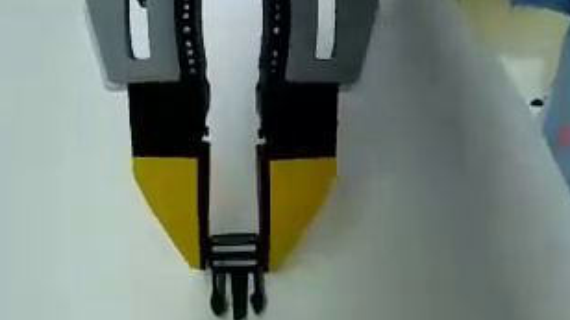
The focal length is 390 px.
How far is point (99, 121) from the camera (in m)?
0.195
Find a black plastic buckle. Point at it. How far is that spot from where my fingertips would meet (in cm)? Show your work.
Where the fingertips would meet: pixel (227, 317), depth ≈ 12.4 cm
Black plastic buckle: pixel (232, 256), depth ≈ 13.6 cm
Ahead = object depth - fingertip depth = 13.6 - 12.4 = 1.2 cm
Right of the fingertips ≈ 0.1 cm
Down from the fingertips ≈ -1.9 cm
Straight-line distance = sqrt(ahead^2 + right^2 + down^2) = sqrt(1.2^2 + 0.1^2 + (-1.9)^2) = 2.2 cm
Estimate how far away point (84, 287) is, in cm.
14.3
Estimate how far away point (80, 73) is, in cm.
22.2
